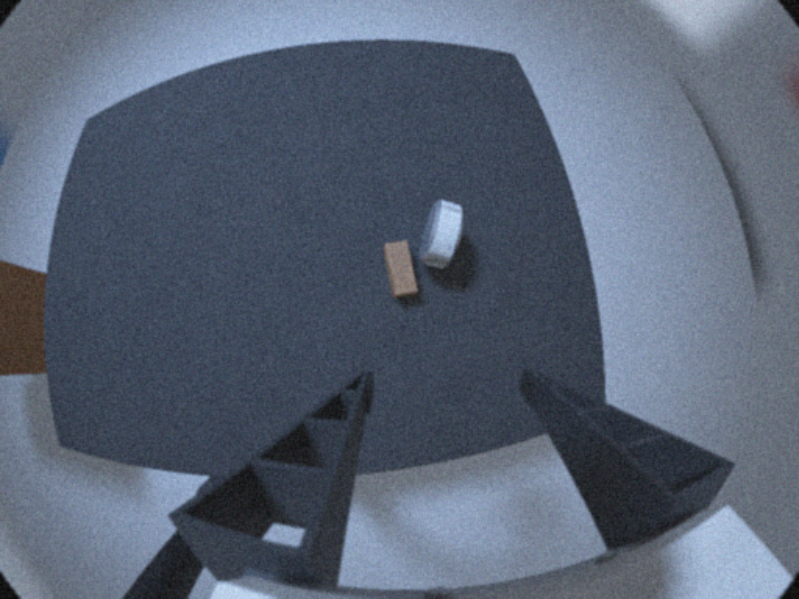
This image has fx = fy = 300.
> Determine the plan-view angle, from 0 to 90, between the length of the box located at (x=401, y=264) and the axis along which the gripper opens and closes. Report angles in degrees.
78
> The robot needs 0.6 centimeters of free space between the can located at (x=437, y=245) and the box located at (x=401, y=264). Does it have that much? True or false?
true
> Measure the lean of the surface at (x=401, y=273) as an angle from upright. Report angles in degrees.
90
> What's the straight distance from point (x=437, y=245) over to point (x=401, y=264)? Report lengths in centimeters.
5.9
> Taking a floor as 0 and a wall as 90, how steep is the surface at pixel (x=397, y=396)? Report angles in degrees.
0
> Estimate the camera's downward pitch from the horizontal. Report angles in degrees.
80
